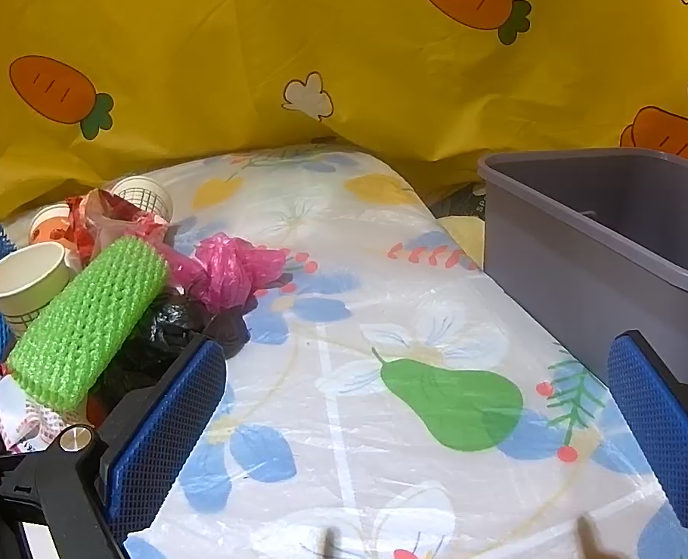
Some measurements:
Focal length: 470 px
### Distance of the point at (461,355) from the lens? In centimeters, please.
27.1 cm

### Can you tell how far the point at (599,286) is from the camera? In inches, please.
8.7 in

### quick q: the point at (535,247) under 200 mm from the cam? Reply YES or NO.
NO

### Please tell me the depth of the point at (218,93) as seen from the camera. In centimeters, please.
48.5 cm

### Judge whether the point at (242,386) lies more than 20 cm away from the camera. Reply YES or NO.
YES

